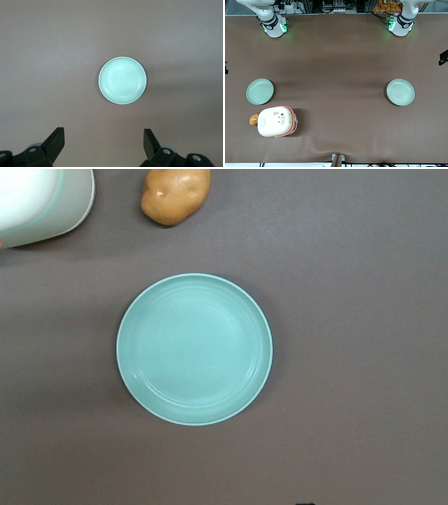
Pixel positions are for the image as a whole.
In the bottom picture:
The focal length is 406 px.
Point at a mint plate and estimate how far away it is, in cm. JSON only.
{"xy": [195, 348], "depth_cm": 53.4}
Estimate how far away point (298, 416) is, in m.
0.564
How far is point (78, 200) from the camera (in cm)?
41.4
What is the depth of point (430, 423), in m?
0.568
